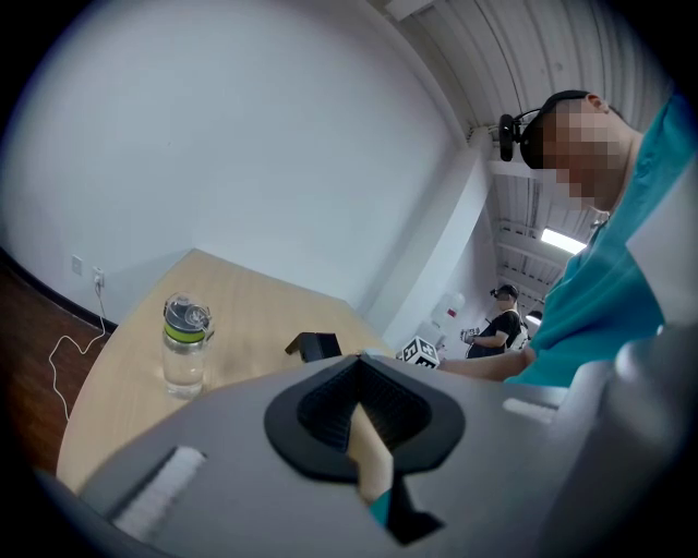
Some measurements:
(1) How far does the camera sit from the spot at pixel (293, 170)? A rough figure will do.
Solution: around 73 cm
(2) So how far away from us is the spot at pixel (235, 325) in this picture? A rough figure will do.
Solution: around 40 cm
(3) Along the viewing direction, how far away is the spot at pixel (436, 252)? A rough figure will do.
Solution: around 120 cm
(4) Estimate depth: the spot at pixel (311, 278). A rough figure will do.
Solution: around 103 cm
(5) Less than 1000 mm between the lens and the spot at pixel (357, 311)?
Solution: no
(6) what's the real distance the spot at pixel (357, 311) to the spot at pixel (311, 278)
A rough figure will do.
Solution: around 52 cm
